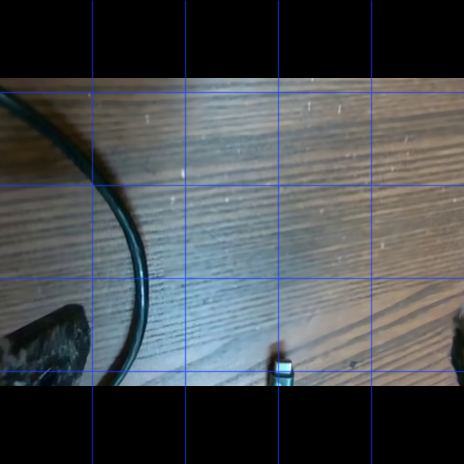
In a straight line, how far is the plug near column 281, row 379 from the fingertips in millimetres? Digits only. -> 97
